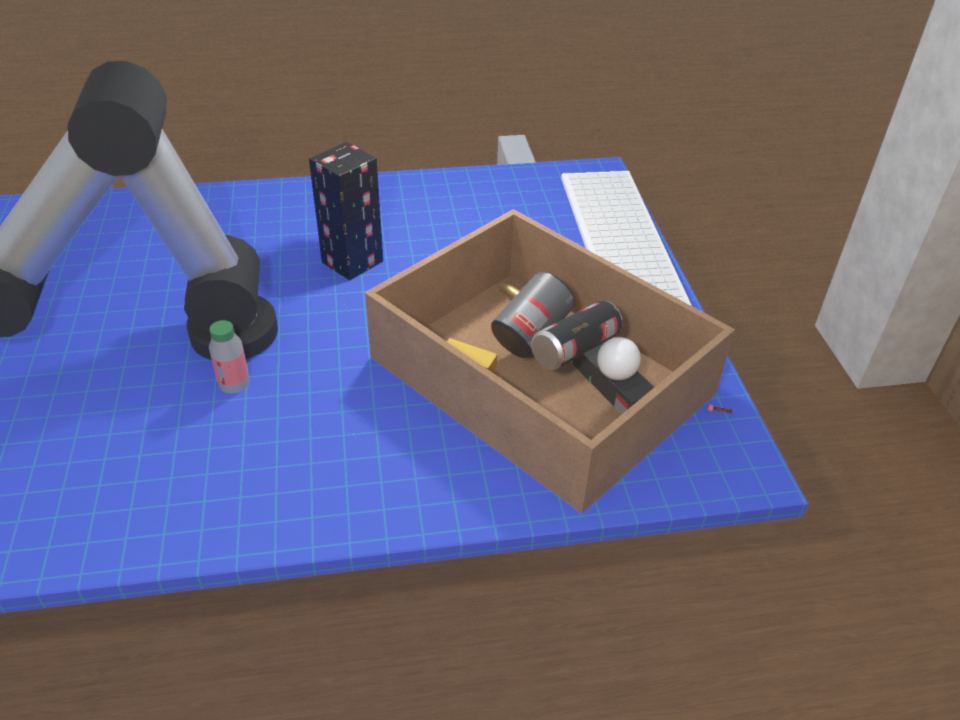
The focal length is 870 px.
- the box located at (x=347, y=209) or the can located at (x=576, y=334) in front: the can
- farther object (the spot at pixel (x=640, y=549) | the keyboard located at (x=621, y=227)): the spot at pixel (x=640, y=549)
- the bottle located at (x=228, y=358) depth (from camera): 1.2 m
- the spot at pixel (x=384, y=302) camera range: 1.2 m
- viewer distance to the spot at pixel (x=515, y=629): 2.0 m
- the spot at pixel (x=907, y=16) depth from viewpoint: 4.7 m
